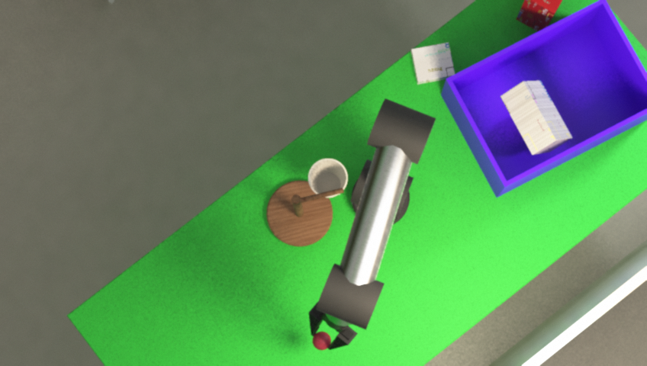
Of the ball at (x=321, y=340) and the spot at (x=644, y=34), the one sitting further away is the spot at (x=644, y=34).
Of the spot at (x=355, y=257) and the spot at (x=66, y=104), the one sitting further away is the spot at (x=66, y=104).
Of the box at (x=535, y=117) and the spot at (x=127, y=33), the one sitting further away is the spot at (x=127, y=33).
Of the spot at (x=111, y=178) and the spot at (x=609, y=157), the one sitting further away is the spot at (x=111, y=178).
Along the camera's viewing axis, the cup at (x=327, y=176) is 3.14m out.
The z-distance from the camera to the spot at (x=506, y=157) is 3.23m.
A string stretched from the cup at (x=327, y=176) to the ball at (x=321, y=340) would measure 0.35m.
